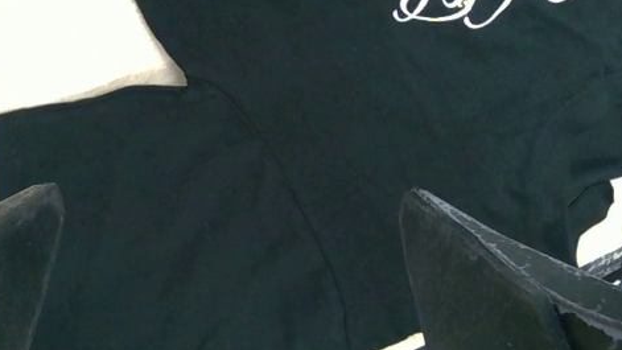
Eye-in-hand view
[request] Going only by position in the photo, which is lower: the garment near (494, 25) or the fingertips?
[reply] The fingertips.
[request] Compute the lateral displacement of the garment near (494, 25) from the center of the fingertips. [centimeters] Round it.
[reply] Right by 16 cm.
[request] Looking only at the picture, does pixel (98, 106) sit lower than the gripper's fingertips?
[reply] No.
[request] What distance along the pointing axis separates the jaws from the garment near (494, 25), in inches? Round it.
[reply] 8 in.
